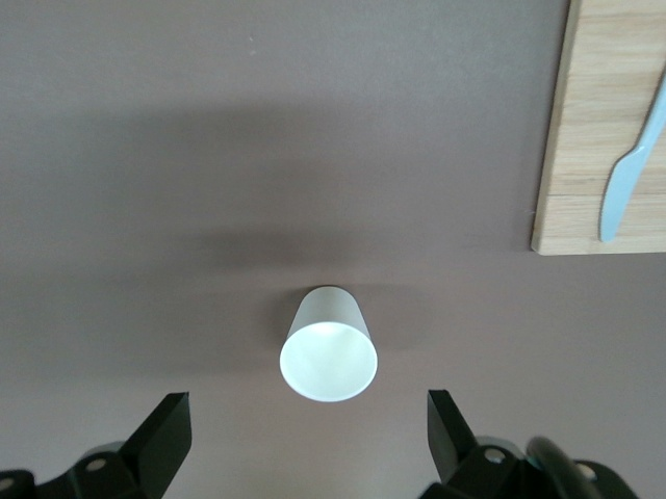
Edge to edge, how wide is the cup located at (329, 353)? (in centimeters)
7.4 cm
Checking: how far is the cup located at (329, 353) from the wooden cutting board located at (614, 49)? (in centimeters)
32.5 cm
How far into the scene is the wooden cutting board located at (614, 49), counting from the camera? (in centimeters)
29.2 cm
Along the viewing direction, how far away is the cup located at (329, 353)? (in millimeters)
359 mm
